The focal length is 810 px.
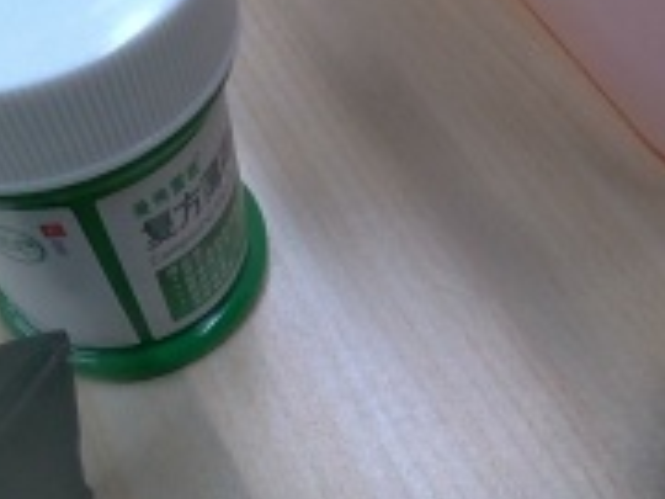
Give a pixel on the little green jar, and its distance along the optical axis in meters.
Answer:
(35, 123), 0.065 meters

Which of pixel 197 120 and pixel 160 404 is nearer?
pixel 197 120

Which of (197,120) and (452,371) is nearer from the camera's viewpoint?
(197,120)

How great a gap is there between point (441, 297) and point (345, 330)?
0.048 feet

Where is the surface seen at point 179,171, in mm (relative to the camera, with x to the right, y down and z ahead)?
(-16, -8, 83)

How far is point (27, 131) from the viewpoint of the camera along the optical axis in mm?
66

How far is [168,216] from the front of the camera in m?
0.087

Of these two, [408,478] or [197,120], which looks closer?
[197,120]

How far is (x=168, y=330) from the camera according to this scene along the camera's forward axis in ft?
0.343

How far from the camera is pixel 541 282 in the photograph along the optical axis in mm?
115

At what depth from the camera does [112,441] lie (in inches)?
4.05

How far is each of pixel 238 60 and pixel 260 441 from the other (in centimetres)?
6.9

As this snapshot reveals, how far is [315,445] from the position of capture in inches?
4.03

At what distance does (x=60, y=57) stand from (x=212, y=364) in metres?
0.055

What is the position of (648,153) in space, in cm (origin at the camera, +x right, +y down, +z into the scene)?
(4.9, -1.5, 12.7)

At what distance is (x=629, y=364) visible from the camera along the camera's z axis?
108mm

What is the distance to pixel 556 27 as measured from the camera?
0.459 ft
